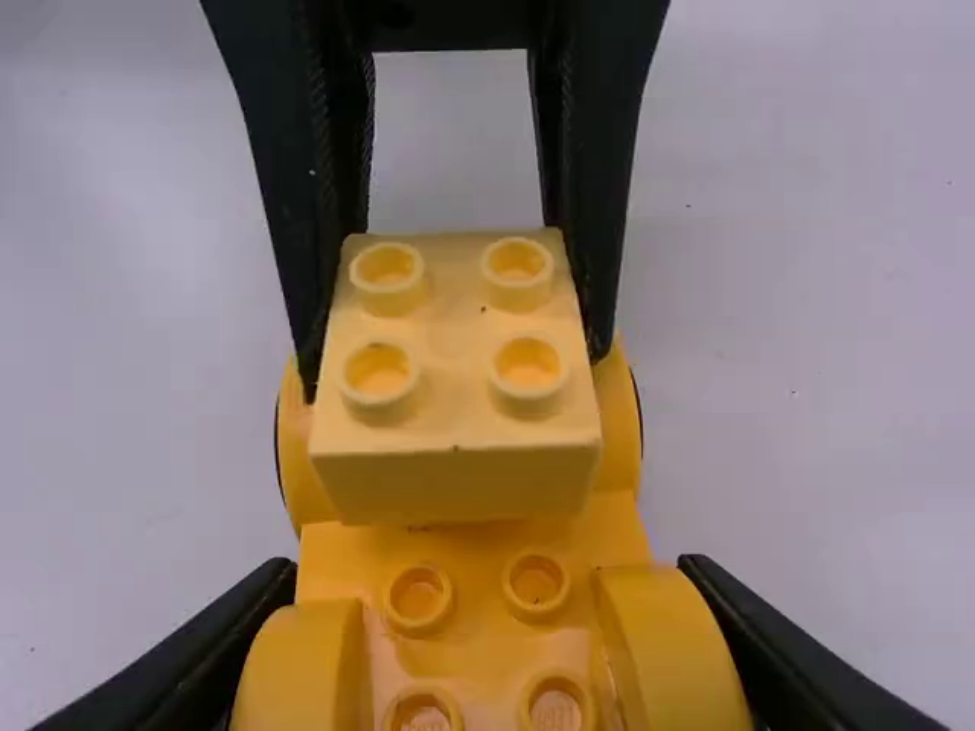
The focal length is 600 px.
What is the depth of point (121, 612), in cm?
10.1
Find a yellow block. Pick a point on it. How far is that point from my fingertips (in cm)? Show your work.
Where the fingertips would meet: at (493, 591), depth ≈ 9.5 cm
Yellow block: at (454, 411), depth ≈ 7.2 cm
Ahead = object depth - fingertip depth = 7.2 - 9.5 = -2.3 cm
Right of the fingertips ≈ -0.5 cm
Down from the fingertips ≈ -3.0 cm
Distance = √(ahead² + right² + down²) = √((-2.3)² + (-0.5)² + (-3.0)²) = 3.8 cm
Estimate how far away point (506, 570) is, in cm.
8.1
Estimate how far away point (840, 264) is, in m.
0.155
